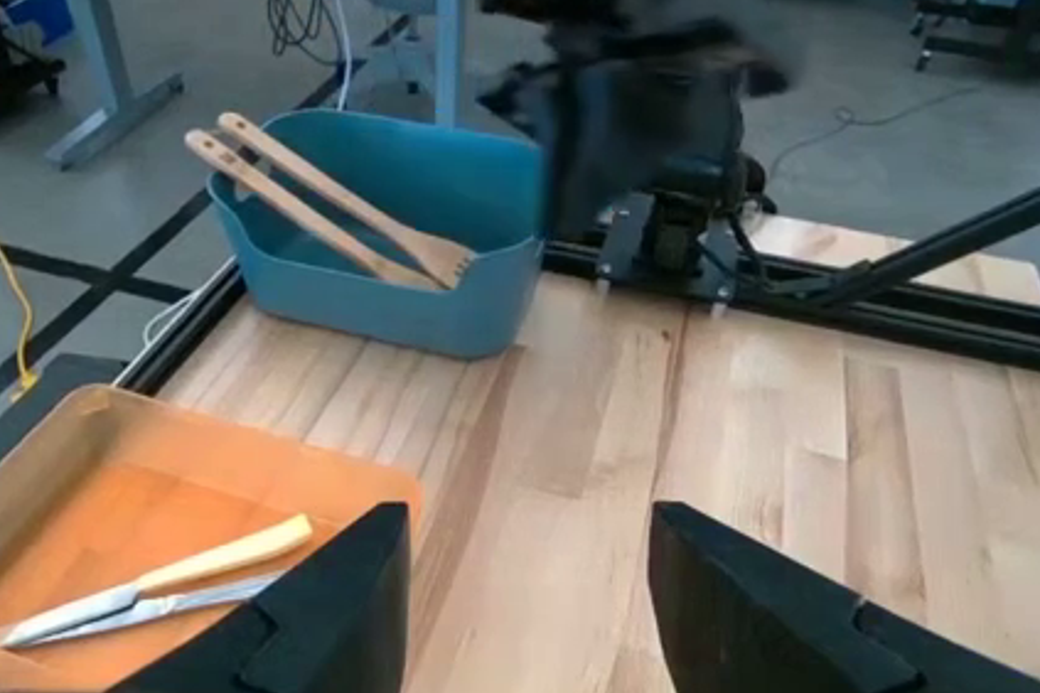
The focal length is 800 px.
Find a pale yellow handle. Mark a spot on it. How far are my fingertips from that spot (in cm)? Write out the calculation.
Where the fingertips would meet: pixel (535, 544), depth ≈ 11.0 cm
Pale yellow handle: pixel (266, 544), depth ≈ 50.9 cm
Forward = object depth − fingertip depth = 50.9 − 11.0 = 39.9 cm
Right of the fingertips ≈ -13.5 cm
Down from the fingertips ≈ 7.0 cm
Straight-line distance = √(forward² + right² + down²) = √(39.9² + (-13.5)² + 7.0²) = 42.7 cm
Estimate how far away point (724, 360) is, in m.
0.681
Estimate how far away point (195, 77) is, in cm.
310.5
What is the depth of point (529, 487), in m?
0.574
